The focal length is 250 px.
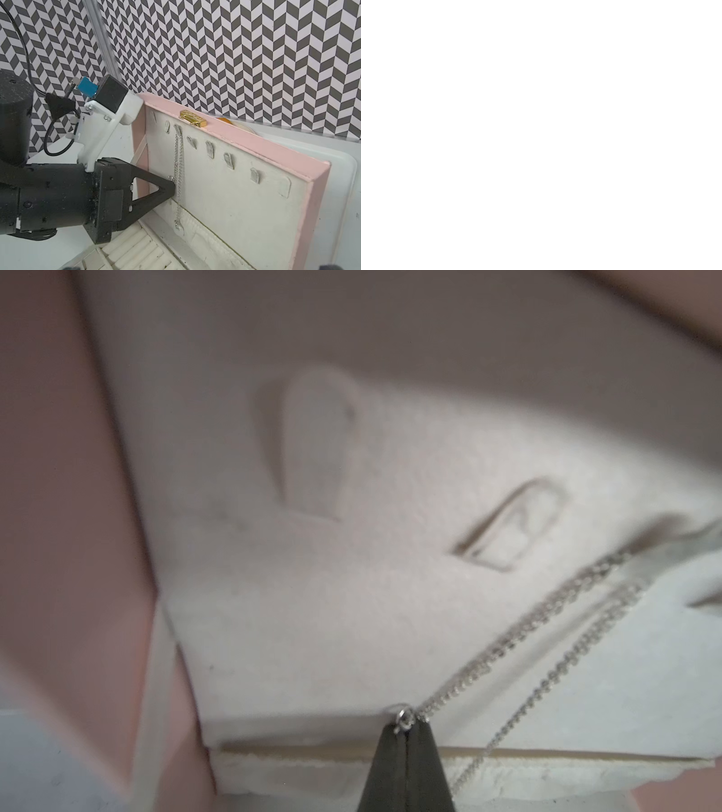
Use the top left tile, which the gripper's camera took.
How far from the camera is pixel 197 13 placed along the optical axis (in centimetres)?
58.6

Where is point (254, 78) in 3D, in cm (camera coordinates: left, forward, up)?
(-17.8, 58.1, 12.7)

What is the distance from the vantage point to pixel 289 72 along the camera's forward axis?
0.529 meters

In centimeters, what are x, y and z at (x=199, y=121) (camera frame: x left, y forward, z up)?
(-1.8, 22.9, 1.2)

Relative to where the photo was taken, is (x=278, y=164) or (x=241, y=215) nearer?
(x=278, y=164)

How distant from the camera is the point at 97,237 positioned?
0.723 ft

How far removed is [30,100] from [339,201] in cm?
45.6

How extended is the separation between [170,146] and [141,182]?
71 mm

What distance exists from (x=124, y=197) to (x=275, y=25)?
17.69 inches

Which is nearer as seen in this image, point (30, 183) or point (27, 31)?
point (30, 183)

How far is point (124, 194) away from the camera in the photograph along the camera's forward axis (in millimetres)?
237

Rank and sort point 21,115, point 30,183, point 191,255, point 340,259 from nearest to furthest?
point 21,115 → point 30,183 → point 191,255 → point 340,259

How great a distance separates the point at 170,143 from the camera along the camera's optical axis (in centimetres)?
27.4

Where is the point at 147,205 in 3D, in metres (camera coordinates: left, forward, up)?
(0.036, 0.278, -0.075)

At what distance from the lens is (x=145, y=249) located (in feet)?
1.013

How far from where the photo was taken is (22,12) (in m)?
0.639

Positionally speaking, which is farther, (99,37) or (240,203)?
(99,37)

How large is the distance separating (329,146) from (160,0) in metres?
0.516

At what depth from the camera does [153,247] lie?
12.17 inches

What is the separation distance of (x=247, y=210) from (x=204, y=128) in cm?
8.1

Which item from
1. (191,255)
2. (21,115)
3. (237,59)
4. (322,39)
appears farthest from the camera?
(237,59)

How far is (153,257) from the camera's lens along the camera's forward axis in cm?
30.0

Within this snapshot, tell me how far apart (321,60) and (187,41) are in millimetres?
318
